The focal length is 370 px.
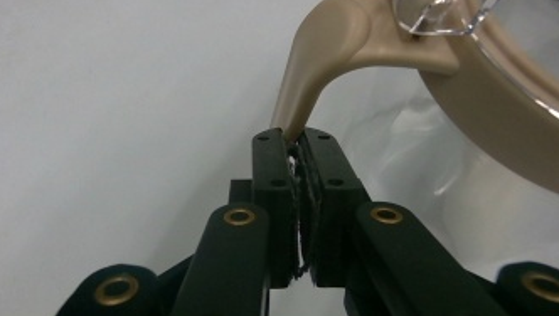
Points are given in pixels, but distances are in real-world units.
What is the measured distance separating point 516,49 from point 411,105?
0.093 m

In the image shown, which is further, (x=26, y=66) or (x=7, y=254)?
(x=26, y=66)

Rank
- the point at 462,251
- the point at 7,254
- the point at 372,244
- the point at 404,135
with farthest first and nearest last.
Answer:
the point at 404,135 → the point at 462,251 → the point at 7,254 → the point at 372,244

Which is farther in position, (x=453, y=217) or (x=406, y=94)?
(x=406, y=94)

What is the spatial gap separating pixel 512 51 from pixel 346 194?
0.167ft

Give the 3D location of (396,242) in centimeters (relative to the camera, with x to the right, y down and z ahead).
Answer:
(2.1, 1.6, 6.8)

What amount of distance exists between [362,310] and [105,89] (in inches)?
5.64

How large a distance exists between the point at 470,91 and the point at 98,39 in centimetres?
16.3

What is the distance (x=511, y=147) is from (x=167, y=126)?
0.124 m

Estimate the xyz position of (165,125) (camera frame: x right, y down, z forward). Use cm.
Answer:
(-4.9, -1.4, 15.7)

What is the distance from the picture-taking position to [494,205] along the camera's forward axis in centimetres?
15.9

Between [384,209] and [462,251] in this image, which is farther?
[462,251]

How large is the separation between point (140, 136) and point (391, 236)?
4.65 inches

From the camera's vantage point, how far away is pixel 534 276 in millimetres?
62

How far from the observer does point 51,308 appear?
0.119 m

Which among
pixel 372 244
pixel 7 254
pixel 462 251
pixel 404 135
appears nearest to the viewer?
pixel 372 244

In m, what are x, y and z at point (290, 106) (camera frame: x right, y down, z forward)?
(0.003, -0.016, 0.114)

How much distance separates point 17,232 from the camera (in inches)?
5.08

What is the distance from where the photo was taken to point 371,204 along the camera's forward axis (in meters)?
0.080

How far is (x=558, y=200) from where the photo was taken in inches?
6.48

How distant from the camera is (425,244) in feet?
0.221

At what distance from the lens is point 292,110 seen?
0.114 m

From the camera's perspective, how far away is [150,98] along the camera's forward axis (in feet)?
0.532
